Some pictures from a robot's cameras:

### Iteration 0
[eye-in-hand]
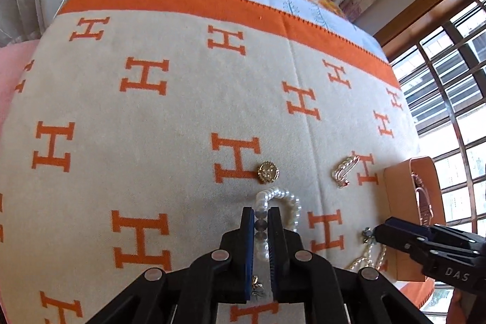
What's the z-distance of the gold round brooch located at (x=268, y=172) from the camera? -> 19.2 cm

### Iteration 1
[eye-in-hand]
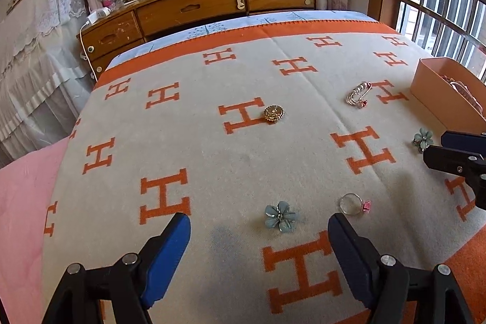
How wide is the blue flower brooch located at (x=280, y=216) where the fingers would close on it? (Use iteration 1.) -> 2.0 cm
